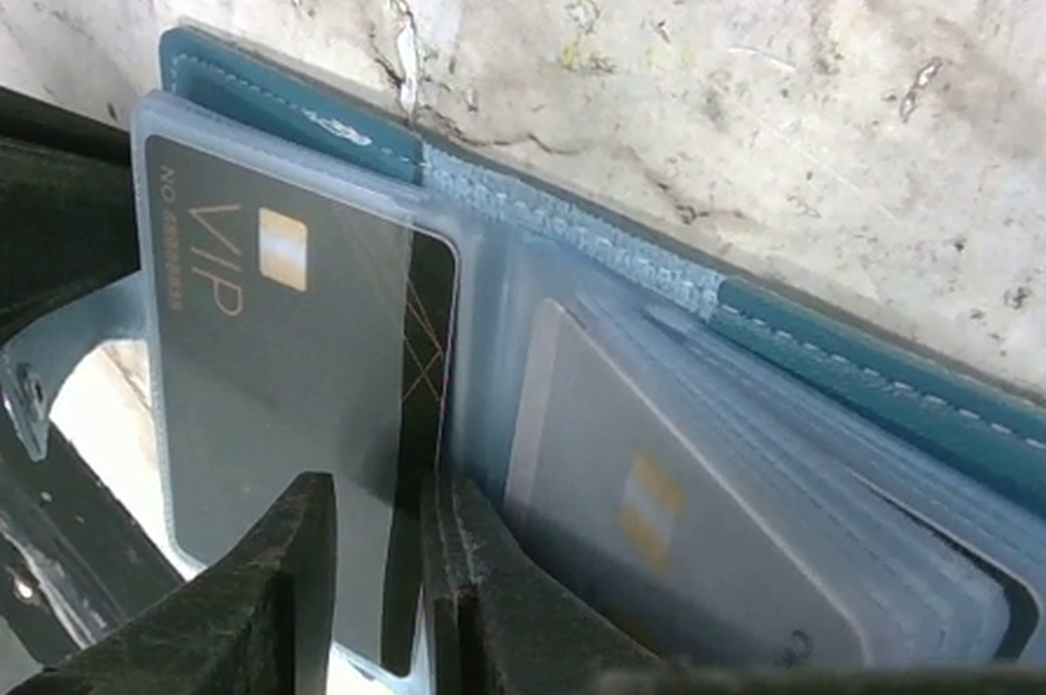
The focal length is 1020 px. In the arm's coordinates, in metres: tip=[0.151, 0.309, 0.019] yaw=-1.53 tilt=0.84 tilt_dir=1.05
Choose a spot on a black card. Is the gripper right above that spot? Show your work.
Black card: at (283, 350)
Going straight down, the gripper lands at: (388, 490)
Error right in the picture ≈ -0.018 m
Error up in the picture ≈ 0.019 m
Picture right, in the arm's axes = (cos(yaw), sin(yaw)) = (cos(-1.53), sin(-1.53)) = (0.041, -0.999)
Picture up, in the arm's axes = (-sin(yaw), cos(yaw)) = (0.999, 0.041)
Move = error right × picture right + error up × picture up = -0.018 × (0.041, -0.999) + 0.019 × (0.999, 0.041) = (0.018, 0.019) m
New position = tip + move = (0.151, 0.309) + (0.018, 0.019) = (0.169, 0.328) m
Length of the move = √(0.018² + 0.019²) = 0.026 m
Lined up (within 0.02 m)? 0.026 ≥ 0.02, so no
